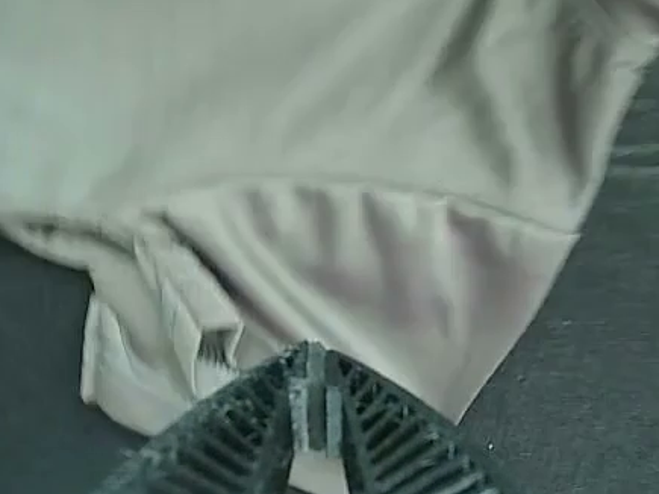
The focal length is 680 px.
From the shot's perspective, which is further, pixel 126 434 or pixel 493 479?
pixel 126 434

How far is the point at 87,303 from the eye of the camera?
21.9 centimetres

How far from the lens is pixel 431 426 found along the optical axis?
0.351 ft

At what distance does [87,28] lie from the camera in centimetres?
19.7

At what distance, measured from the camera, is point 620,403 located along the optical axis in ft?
0.75

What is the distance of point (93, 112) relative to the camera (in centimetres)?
20.2

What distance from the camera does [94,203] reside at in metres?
0.21

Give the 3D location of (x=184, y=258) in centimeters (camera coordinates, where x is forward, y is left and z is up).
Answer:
(20.7, 4.3, -0.3)

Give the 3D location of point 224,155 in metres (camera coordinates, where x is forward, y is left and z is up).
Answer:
(0.207, 0.031, 0.027)

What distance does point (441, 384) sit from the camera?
227 mm

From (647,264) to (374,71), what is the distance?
107mm

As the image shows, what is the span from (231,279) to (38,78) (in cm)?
7.8

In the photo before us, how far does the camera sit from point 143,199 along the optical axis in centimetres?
20.8

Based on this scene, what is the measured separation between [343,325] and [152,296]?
0.06 m

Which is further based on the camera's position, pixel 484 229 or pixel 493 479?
pixel 484 229

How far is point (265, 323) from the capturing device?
0.21m

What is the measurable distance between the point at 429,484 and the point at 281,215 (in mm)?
124

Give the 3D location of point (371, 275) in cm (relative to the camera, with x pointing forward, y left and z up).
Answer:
(21.3, -1.3, -0.9)

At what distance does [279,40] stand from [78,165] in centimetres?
6.9

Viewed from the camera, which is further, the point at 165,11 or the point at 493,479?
the point at 165,11

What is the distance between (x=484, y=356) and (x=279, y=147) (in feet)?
0.31
